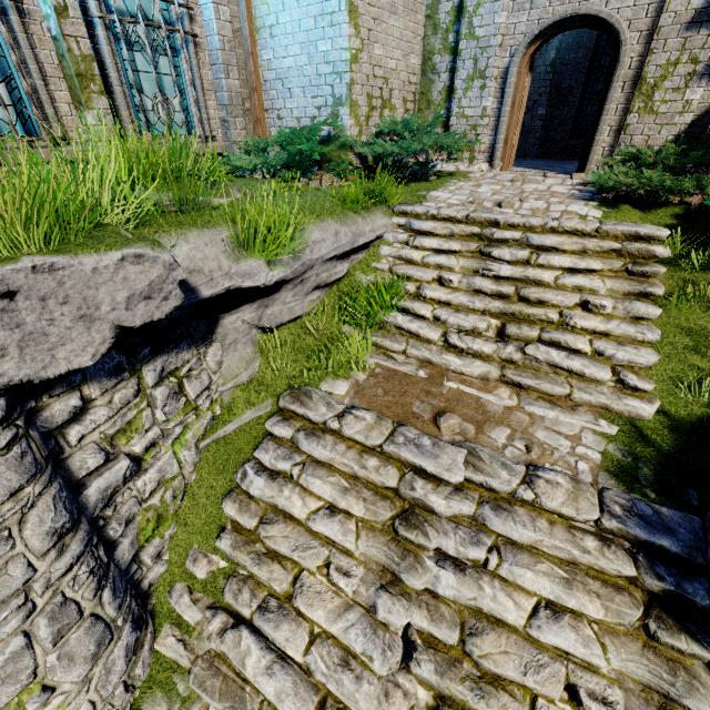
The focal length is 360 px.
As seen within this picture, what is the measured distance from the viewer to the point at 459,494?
153 inches

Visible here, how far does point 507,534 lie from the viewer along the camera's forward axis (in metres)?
3.60

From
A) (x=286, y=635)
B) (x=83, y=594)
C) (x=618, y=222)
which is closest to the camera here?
(x=83, y=594)

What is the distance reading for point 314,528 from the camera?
4.05 m

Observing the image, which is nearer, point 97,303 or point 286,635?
point 97,303

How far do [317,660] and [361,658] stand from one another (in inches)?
16.6

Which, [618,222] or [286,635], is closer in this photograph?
[286,635]

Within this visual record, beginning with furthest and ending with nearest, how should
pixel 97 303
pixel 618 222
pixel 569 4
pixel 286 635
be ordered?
1. pixel 569 4
2. pixel 618 222
3. pixel 286 635
4. pixel 97 303

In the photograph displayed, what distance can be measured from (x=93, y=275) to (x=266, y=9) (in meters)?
8.79

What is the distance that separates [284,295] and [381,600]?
4.07 meters

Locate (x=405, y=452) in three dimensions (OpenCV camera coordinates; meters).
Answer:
(0.59, 1.14, 4.16)

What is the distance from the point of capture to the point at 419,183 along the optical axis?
8320 millimetres

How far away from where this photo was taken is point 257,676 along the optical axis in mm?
3471

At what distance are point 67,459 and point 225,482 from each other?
6.10 ft

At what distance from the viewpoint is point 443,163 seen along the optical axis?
964cm

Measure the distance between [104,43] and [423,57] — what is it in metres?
7.09

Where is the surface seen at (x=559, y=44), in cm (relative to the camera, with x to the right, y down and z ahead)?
(648, -981, 1123)

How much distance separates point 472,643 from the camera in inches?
128

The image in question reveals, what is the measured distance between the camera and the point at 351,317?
5945mm

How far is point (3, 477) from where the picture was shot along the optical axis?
271 cm

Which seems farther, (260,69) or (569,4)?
(260,69)

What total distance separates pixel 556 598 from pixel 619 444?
1.96m

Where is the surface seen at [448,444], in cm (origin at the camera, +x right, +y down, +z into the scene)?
(112, 107, 425)
